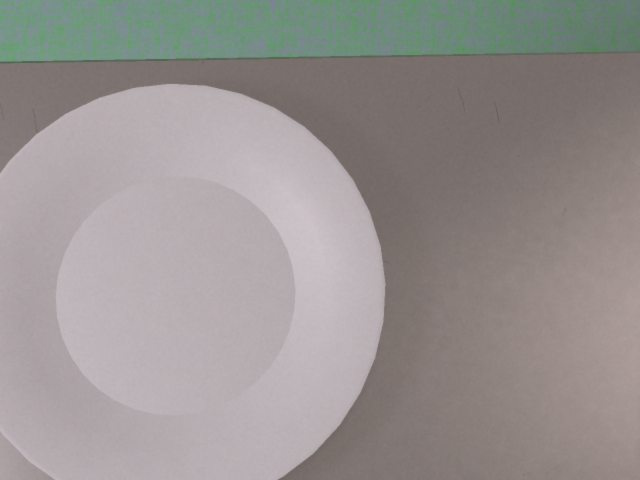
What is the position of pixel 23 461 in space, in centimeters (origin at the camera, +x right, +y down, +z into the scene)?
(-18.1, 13.5, 62.0)

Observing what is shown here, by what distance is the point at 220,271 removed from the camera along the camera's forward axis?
635 millimetres

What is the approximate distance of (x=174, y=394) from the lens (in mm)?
622

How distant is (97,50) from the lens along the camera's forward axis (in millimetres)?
1655

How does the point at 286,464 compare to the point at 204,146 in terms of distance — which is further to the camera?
the point at 204,146

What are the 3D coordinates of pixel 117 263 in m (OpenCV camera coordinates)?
(-0.127, 0.015, 0.636)

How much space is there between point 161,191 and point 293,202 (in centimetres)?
8.4

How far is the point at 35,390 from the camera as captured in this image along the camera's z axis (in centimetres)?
61.4

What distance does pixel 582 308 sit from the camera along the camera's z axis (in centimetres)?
63.3

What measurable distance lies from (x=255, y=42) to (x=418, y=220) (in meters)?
1.071

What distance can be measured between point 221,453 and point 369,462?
0.090 m

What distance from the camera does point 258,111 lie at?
633mm

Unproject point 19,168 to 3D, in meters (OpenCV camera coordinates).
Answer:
(-0.186, -0.044, 0.629)

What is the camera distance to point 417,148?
651mm

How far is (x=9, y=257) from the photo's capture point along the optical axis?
62.7cm

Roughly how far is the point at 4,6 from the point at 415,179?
4.012 feet

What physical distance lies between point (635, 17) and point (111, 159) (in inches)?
48.91

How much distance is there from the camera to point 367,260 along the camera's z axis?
618mm

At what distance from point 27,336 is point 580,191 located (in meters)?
0.357

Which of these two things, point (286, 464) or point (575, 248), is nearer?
point (286, 464)
